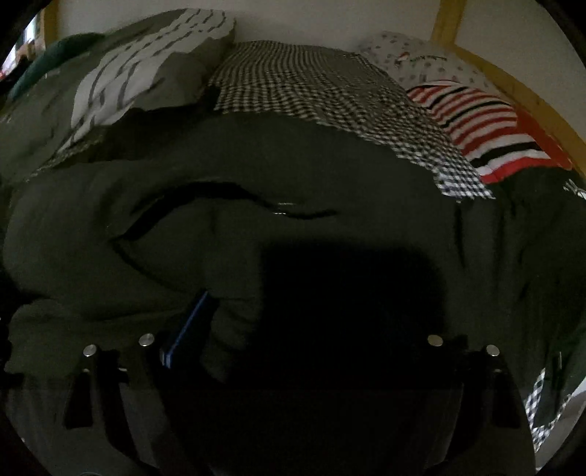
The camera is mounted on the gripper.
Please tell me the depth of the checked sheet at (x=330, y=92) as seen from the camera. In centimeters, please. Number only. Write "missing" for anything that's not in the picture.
34.1
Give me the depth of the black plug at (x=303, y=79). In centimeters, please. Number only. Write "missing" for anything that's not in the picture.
missing
